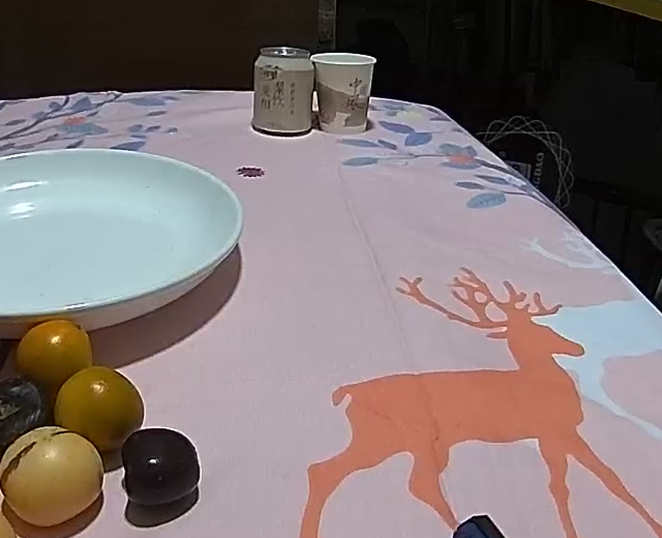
Prompt: Estimate the true distance between the point at column 309, row 349 and the white plate seen at column 47, row 239.
Response: That's roughly 0.205 m.

Prompt: Where along the depth axis is the can seen at column 284, row 88, counting from the camera?
Response: It's roughly 0.665 m from the lens.

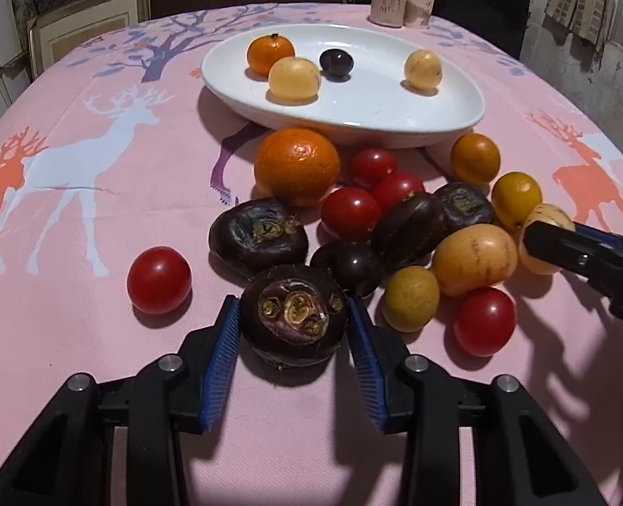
Prompt: Estimate the true distance between the point at column 252, row 412 and the pink tablecloth seen at column 42, row 299.
Response: That's roughly 0.129 m.

Prompt: Where along the depth axis is the dark purple fruit seen at column 293, row 315, counting from the camera?
Response: It's roughly 0.108 m from the lens.

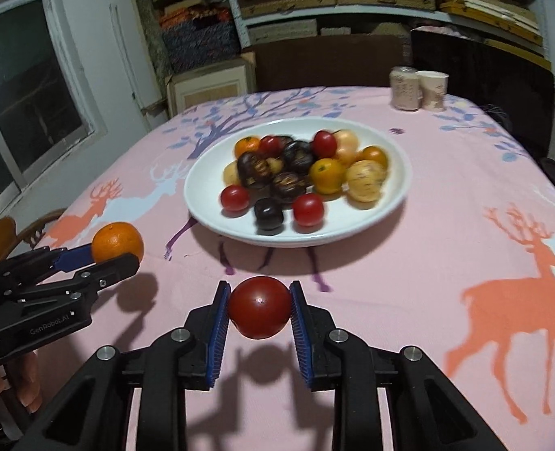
Prompt: Estimate the true distance between the orange seen at column 118, row 243 and the red tomato seen at column 260, row 307.
Response: That's roughly 0.130 m.

Prompt: Where along the depth axis is the point at column 97, row 288, counting from the camera?
Response: It's roughly 0.130 m from the lens.

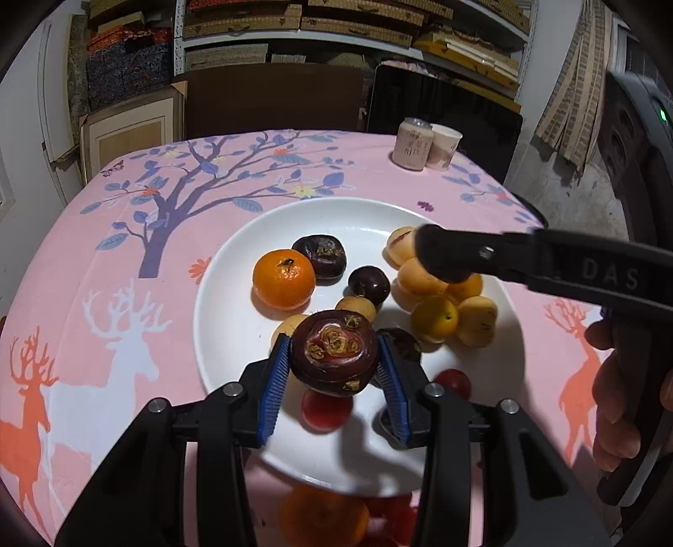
Prompt: Estimate the true distance between the white round plate seen at column 236, row 336 and the point at column 272, row 121.
Response: That's roughly 1.169 m.

Prompt: Where along the depth axis is the white round plate seen at column 236, row 336, counting from the camera?
Response: It's roughly 0.167 m from the lens.

